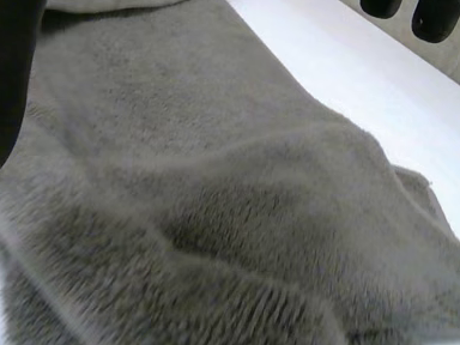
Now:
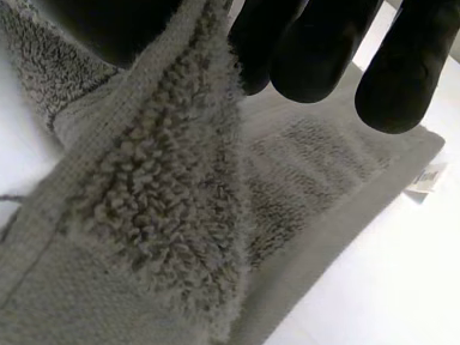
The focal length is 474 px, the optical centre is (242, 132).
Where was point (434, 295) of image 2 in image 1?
out of view
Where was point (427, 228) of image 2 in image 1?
out of view
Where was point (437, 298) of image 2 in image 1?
out of view
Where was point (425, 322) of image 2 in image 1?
out of view
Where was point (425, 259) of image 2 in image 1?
out of view
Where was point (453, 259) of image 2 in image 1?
out of view
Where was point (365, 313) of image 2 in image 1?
out of view
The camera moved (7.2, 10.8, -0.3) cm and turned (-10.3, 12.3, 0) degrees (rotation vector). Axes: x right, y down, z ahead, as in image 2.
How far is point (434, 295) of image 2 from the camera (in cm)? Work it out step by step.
Match in image 1: out of view, so can't triangulate
Depth: about 25.4 cm
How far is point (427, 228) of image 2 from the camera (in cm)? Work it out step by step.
Match in image 1: out of view, so can't triangulate
Depth: about 29.2 cm
